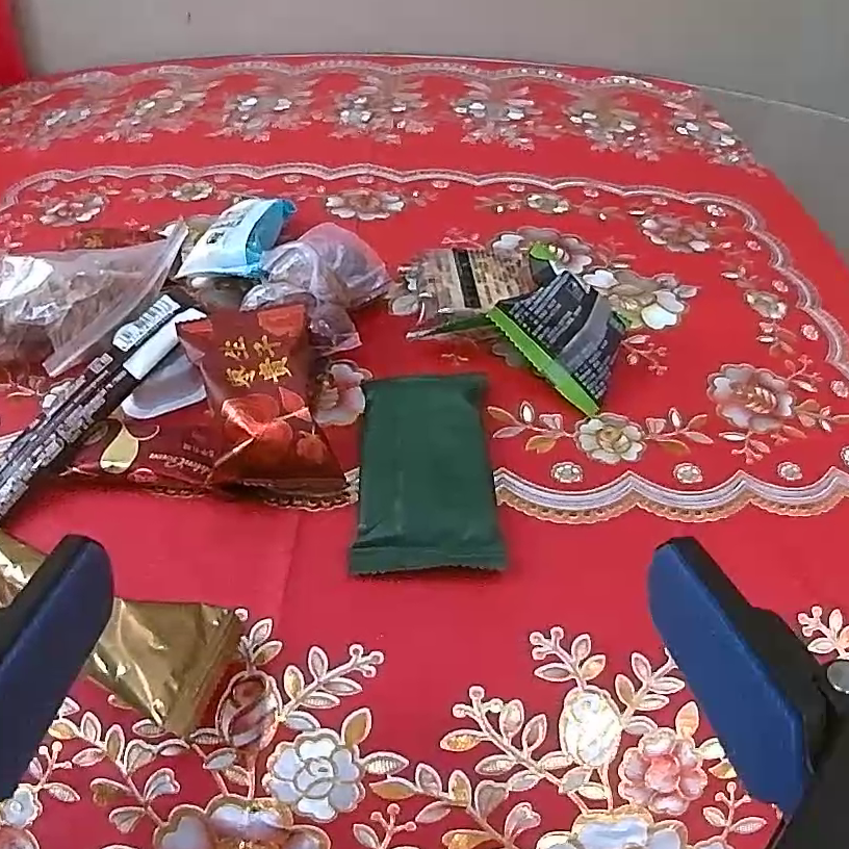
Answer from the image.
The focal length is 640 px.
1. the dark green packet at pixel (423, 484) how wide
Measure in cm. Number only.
4.8
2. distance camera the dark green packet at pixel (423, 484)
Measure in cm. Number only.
22.4
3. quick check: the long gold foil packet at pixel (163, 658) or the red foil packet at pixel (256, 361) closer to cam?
long gold foil packet
